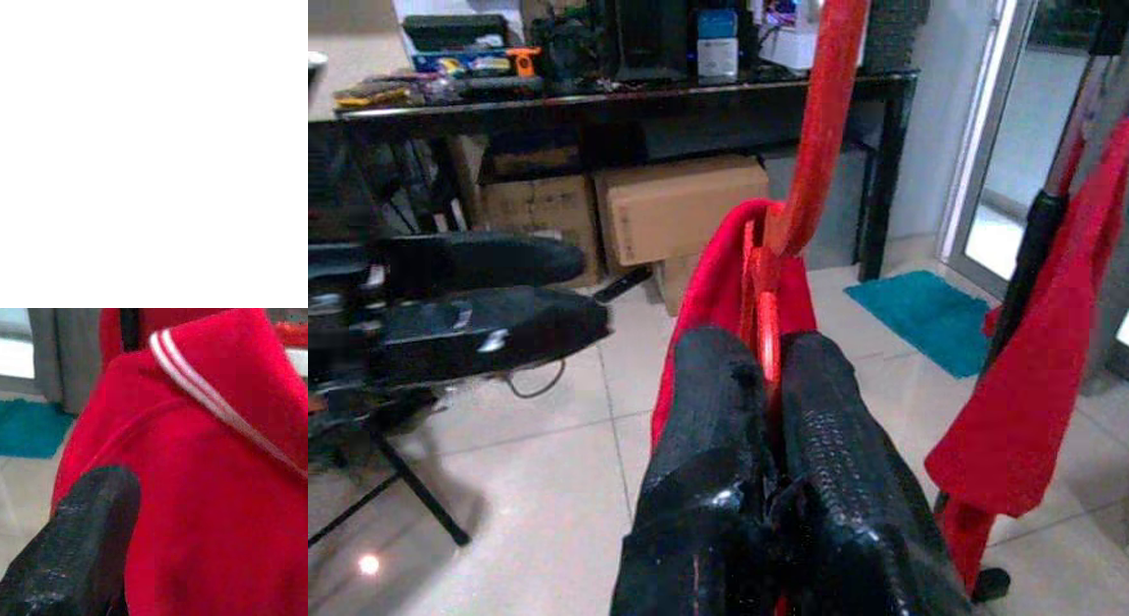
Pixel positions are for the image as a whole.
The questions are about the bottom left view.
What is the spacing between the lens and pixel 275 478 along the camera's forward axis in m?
0.14

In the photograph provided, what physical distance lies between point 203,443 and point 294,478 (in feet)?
0.12

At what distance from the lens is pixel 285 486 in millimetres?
138

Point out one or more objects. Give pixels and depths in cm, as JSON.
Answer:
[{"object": "red shirt", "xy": [206, 475], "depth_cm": 15.6}]

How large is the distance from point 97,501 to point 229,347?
0.271 ft

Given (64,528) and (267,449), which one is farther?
(267,449)

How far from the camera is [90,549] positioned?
68 mm

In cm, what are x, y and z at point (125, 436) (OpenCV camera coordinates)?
(-1.1, -1.0, 16.2)

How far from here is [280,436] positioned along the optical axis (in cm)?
13.0

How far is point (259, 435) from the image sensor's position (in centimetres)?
13.7

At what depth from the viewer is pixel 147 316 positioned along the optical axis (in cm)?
49.8

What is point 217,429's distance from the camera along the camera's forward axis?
0.15 metres

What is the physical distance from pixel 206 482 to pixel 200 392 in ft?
0.11

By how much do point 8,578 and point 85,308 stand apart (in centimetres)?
122.6

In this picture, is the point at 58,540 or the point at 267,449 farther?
the point at 267,449

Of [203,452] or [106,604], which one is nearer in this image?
[106,604]

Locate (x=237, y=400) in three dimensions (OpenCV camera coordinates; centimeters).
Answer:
(2.9, -2.1, 13.9)

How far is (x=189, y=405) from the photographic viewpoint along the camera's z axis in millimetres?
154
